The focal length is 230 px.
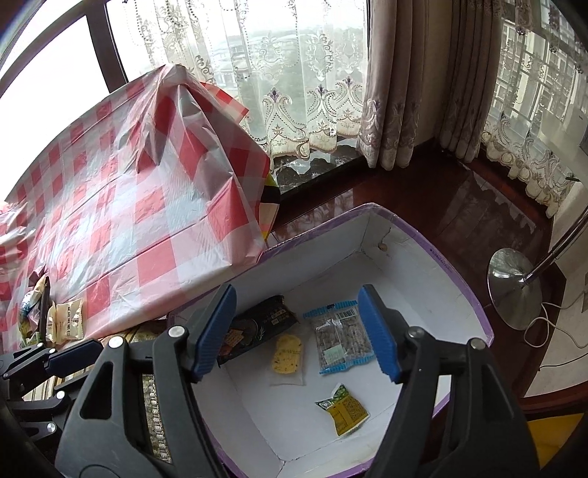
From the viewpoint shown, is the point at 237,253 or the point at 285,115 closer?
the point at 237,253

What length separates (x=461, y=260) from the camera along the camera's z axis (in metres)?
0.853

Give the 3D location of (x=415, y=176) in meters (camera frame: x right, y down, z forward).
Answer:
(0.690, -0.308, 1.184)

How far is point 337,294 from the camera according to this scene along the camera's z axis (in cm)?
33.0

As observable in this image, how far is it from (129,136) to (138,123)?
5.7cm

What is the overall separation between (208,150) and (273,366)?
29.3 cm

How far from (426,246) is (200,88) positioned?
0.410m

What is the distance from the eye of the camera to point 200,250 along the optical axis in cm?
23.1

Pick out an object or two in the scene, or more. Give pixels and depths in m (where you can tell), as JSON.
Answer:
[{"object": "black packet", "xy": [265, 324], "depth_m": 0.293}, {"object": "clear blue-edged packet", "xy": [340, 336]}, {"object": "green-yellow packet", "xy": [344, 408], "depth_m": 0.213}, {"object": "yellow cookie packet", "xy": [287, 355], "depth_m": 0.271}]

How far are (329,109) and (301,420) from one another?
106.7cm

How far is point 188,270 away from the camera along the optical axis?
0.708 feet

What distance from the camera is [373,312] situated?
9.2cm

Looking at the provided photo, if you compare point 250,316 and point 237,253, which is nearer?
point 237,253

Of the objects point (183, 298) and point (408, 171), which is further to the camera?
point (408, 171)

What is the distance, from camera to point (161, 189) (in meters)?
0.303

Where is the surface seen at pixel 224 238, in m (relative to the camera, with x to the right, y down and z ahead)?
(-0.077, 0.010, 0.231)

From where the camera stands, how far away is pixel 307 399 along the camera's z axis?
0.236 meters

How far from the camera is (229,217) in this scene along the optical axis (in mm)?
237
